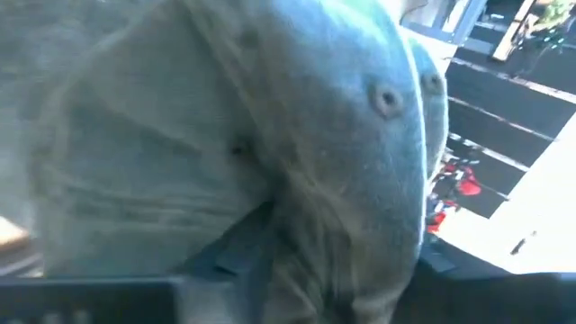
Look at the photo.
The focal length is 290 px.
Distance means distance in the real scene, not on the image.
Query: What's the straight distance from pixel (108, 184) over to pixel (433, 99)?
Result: 0.111 m
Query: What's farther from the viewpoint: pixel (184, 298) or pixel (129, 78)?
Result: pixel (129, 78)
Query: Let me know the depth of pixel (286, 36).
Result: 0.069 m
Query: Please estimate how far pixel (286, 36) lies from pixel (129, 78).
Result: 0.055 m
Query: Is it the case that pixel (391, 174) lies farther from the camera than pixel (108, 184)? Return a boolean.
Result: false
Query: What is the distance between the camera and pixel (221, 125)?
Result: 0.089 m
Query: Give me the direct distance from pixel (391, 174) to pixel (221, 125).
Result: 0.052 m
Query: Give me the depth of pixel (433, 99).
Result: 0.091 m
